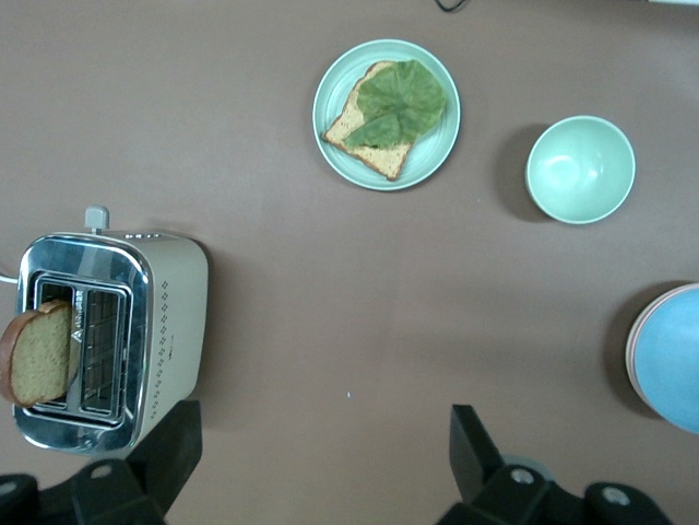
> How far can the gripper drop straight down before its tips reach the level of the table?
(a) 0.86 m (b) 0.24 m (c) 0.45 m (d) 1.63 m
c
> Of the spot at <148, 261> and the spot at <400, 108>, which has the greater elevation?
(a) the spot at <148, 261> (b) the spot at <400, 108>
a
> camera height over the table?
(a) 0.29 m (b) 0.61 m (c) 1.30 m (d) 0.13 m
b
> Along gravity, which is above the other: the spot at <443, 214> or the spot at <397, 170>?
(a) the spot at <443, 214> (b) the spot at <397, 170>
b
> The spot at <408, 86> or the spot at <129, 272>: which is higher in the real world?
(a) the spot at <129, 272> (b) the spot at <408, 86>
a
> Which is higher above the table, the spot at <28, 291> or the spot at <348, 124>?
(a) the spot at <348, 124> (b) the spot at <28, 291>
b
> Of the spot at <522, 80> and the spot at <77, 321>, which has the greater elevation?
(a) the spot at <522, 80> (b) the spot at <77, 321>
b
